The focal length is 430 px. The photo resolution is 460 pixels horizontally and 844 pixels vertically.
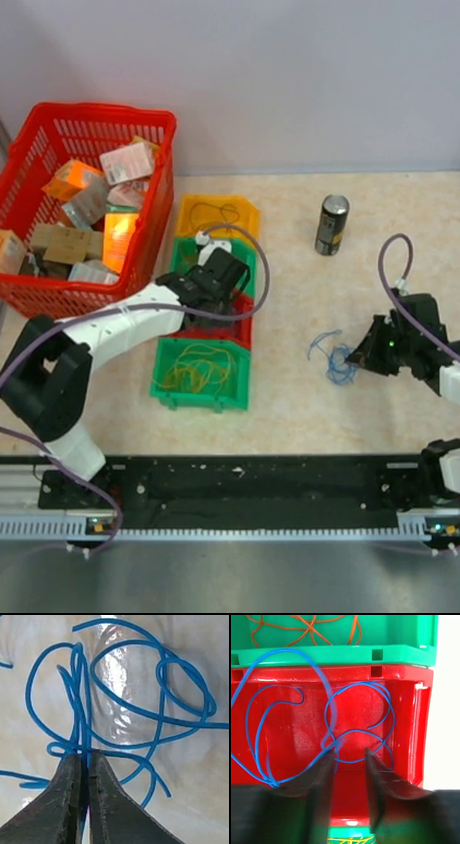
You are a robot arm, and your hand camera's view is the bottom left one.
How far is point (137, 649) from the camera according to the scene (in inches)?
6.69

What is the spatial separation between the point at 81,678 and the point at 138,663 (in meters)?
0.030

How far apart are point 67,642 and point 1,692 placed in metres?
0.054

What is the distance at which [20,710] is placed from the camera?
0.217 m

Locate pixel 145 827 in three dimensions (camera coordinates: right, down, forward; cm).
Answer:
(0.6, 1.9, 8.7)

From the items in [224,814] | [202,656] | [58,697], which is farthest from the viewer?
[58,697]

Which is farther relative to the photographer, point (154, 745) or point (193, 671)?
point (154, 745)

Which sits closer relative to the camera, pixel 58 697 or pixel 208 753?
pixel 208 753

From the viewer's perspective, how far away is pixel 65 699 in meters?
0.199

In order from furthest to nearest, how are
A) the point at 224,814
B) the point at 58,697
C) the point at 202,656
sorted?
the point at 58,697, the point at 224,814, the point at 202,656

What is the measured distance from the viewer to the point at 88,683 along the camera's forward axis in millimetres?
187

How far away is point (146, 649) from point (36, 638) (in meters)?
0.056

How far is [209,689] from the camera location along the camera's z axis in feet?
0.529

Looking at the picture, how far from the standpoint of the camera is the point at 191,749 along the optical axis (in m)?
0.176

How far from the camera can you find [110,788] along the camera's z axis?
11.0cm

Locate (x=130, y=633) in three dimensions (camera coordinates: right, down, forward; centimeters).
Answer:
(0.6, -3.8, 16.9)

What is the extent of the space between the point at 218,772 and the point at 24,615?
0.359ft

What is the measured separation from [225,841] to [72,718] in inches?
3.38

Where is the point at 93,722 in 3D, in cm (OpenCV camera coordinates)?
(-1.0, -0.3, 19.4)

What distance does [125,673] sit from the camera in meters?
0.177

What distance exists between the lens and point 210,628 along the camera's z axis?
0.498 ft

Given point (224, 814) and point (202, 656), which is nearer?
point (202, 656)

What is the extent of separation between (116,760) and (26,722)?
0.175ft
